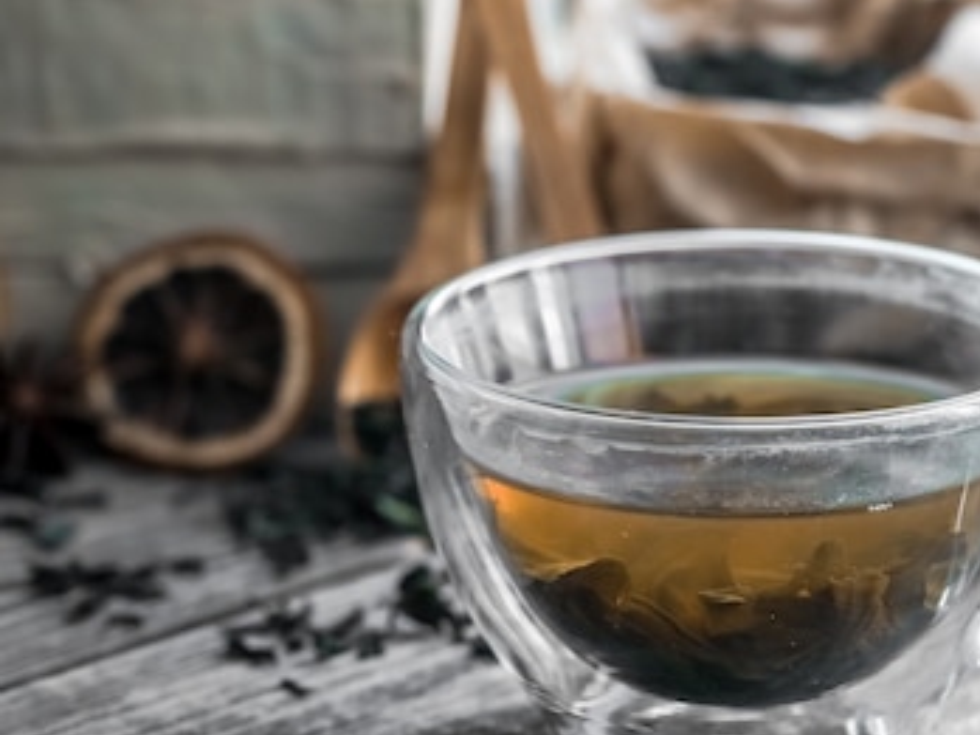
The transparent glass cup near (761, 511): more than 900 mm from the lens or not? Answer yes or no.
No.
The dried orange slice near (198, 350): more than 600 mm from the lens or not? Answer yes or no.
Yes.
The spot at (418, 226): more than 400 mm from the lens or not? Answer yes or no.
Yes.
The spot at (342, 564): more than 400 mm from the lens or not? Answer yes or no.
Yes.
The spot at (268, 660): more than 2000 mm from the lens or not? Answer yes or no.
No.
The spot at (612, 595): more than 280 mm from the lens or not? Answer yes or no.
Yes.
